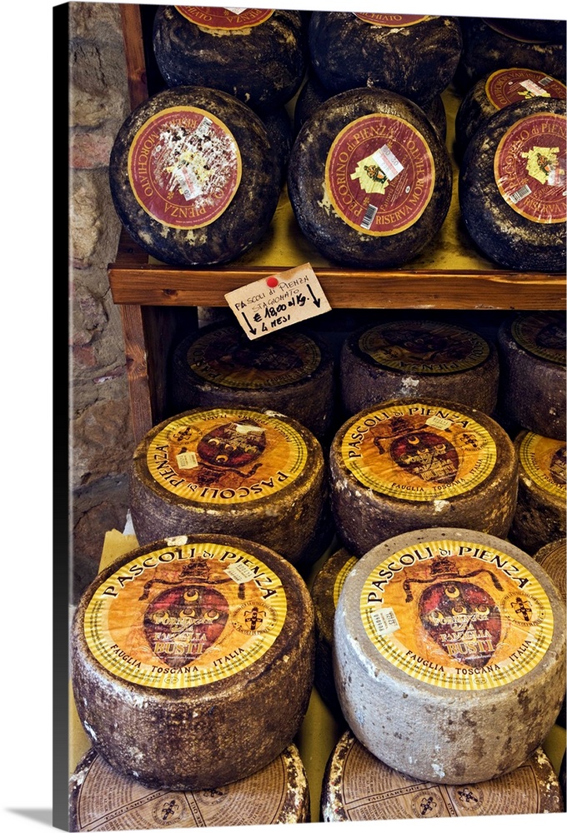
width of the red circular cheese label @ <379, 174>? Answer: 10.8 centimeters.
width of the yellow circular cheese label @ <184, 616>? Answer: 16.1 centimeters.
width of the round cheese wheel with dark rind @ <193, 660>? Answer: 20.2 centimeters.
Of the red circular cheese label @ <379, 174> and the round cheese wheel with dark rind @ <193, 660>, which sits deeper in the scene? Answer: The red circular cheese label.
